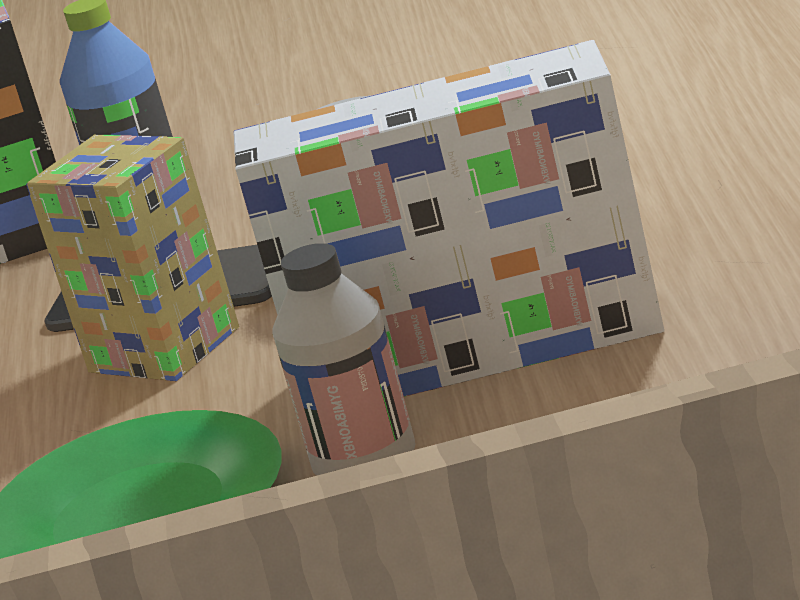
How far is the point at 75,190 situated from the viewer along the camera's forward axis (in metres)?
1.441

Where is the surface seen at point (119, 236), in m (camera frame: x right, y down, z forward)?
(-0.166, -0.037, 1.441)

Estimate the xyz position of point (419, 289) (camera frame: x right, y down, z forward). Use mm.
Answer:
(11, -6, 1364)

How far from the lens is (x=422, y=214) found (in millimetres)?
1345

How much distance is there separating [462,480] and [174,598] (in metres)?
0.128

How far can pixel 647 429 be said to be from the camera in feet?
3.265

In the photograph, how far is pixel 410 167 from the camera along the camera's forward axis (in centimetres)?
133.3

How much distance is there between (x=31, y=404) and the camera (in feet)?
4.913

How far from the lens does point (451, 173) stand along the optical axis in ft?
4.383

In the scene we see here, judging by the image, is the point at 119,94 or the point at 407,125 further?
the point at 119,94

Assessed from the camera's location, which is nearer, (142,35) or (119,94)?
(119,94)

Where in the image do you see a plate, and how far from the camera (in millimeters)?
(136, 476), 1374 millimeters

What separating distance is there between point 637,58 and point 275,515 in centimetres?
85.3

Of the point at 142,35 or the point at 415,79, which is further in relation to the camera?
the point at 142,35

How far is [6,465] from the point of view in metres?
1.433

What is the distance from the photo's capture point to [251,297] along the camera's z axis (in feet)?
5.079

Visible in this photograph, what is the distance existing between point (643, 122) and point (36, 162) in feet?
1.374

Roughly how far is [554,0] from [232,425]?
2.174 feet
